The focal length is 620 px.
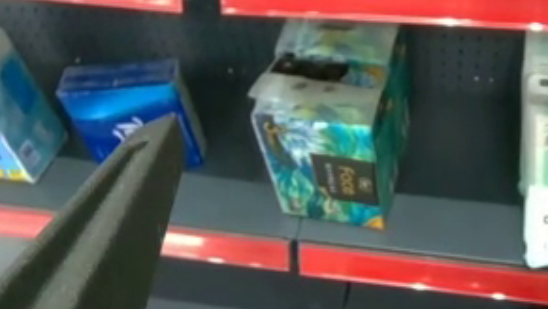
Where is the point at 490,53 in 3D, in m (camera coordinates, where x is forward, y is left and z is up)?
(0.814, -0.297, 0.139)

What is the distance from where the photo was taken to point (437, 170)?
781 millimetres

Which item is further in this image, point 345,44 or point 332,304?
point 332,304

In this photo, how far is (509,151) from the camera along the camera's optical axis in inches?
30.83

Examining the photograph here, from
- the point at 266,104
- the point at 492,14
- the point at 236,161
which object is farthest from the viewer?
the point at 236,161

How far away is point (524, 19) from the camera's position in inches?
16.22

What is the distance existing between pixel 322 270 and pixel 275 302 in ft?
1.203

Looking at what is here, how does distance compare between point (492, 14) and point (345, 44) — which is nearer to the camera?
point (492, 14)

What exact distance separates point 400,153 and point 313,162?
0.149m

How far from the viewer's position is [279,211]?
78.6cm

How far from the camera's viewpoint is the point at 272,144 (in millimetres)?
674

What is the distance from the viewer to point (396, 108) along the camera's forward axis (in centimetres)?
70.9

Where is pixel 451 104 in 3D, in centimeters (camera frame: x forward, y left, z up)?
(84.7, -25.0, 7.1)

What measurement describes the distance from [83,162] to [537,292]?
2.083 feet

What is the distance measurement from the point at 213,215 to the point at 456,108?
0.362 metres

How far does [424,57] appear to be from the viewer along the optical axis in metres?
0.848

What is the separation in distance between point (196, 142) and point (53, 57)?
0.310 m

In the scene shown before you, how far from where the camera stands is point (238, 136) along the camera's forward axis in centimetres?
89.0

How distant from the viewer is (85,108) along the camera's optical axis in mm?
801

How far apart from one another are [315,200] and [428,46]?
281 millimetres

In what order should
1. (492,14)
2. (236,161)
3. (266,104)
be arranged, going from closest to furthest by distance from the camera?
1. (492,14)
2. (266,104)
3. (236,161)

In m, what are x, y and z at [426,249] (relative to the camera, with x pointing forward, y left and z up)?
(0.705, -0.179, -0.112)
